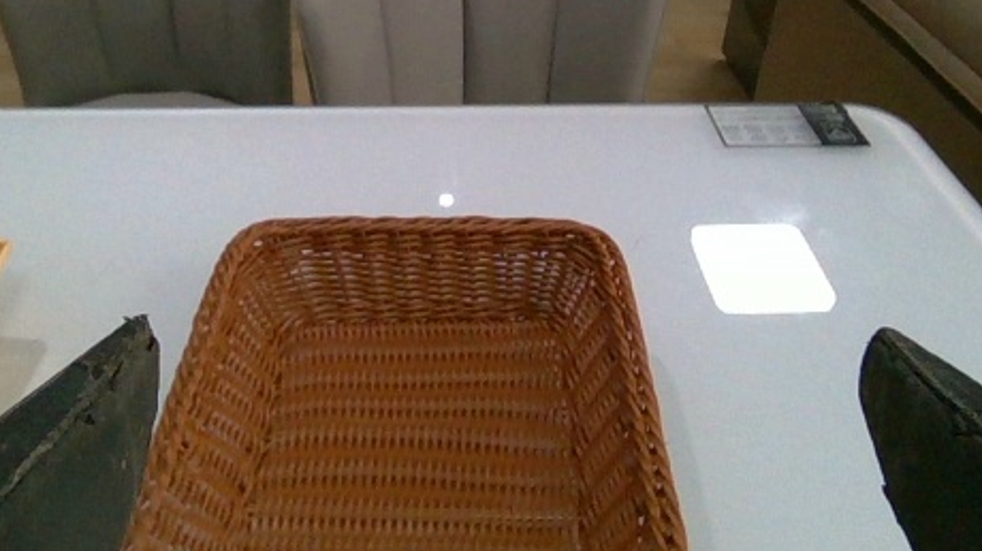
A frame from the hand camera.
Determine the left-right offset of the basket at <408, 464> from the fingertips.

0.026 m to the left.

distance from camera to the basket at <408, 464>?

About 0.464 m.

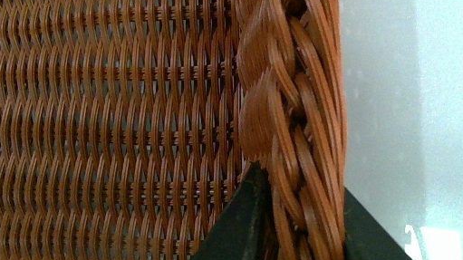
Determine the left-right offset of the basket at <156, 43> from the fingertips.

0.049 m to the left.

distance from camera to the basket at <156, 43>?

About 0.141 m.

